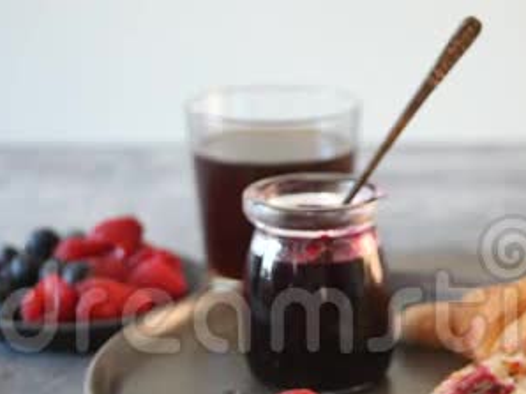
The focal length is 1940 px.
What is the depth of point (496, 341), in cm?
68.6
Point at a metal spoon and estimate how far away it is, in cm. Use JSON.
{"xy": [422, 94], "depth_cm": 65.8}
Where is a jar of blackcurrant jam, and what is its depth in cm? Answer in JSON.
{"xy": [316, 285], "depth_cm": 67.5}
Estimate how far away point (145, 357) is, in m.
0.709
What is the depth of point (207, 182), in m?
0.796
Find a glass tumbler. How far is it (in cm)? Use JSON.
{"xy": [260, 152], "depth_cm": 78.5}
